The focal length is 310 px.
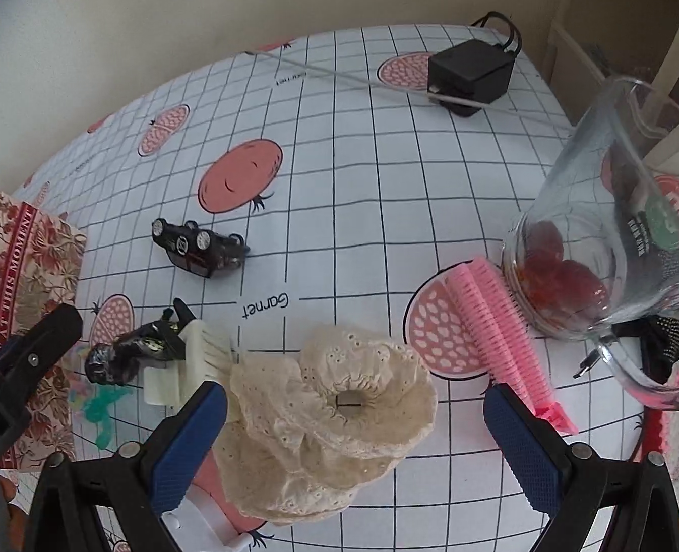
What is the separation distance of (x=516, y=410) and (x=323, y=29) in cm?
43.8

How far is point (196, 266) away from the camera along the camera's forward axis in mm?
167

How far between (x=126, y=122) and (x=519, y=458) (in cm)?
47.5

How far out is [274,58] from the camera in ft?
0.862

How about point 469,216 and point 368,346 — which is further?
point 469,216

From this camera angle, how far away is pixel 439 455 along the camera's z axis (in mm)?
133

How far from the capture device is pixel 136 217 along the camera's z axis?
0.743ft

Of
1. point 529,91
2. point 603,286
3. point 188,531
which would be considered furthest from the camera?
point 529,91

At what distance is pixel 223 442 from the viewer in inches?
5.42

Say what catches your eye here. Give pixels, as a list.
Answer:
- scrunchie (343, 412)

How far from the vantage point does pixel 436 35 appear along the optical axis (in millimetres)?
237

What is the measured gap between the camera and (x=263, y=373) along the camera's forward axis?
12.3 centimetres

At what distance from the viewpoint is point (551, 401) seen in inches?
4.35

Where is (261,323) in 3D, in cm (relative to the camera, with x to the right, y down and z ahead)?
(-4.5, 2.7, 17.3)

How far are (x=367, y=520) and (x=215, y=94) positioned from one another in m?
0.374

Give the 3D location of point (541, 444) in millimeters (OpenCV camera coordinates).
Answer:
(54, 45, 61)

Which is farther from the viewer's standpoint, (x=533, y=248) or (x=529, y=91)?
(x=529, y=91)

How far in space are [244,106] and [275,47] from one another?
105mm
